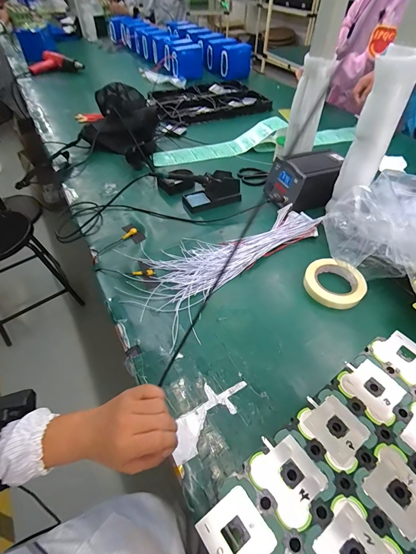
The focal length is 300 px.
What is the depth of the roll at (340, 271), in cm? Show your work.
Edge pixels: (303, 283), (366, 283)
True span ≈ 13.1 cm
Span in the image = 366 − 303 = 63 px
Depth = focal length × true span / span in the image = 300 × 13.1 / 63 = 62.4 cm
